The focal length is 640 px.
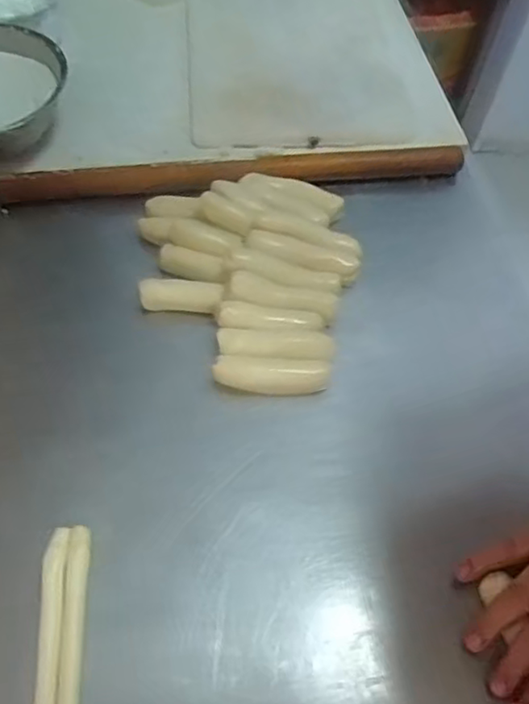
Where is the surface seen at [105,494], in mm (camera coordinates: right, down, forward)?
(-130, 117, 516)

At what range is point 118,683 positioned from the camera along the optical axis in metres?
0.440

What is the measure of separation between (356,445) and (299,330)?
0.118 metres

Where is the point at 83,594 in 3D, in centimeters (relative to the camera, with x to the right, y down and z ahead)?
(-13.3, 17.8, 46.6)

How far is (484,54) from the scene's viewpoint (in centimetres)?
190.3

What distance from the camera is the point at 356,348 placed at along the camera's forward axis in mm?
605

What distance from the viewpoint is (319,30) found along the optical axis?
2.894 ft

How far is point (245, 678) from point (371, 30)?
81.2 centimetres

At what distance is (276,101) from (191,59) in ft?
0.441

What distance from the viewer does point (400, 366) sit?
0.599 metres

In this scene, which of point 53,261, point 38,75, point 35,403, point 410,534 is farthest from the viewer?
point 38,75

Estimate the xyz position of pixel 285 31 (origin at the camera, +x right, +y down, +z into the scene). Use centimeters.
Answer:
(2.8, -44.2, 88.4)

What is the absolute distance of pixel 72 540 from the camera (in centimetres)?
48.4

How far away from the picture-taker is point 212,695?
0.446m

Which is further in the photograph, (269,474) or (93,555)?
(269,474)

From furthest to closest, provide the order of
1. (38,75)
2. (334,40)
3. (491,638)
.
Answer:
(334,40) > (38,75) > (491,638)

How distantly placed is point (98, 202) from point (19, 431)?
27.3 cm

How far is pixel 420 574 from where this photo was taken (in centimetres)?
49.5

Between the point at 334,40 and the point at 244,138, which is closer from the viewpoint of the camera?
the point at 244,138

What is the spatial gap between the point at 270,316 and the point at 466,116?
1696 mm

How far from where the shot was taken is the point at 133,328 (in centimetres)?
62.0

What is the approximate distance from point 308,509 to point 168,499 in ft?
0.377

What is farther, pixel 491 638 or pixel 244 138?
pixel 244 138
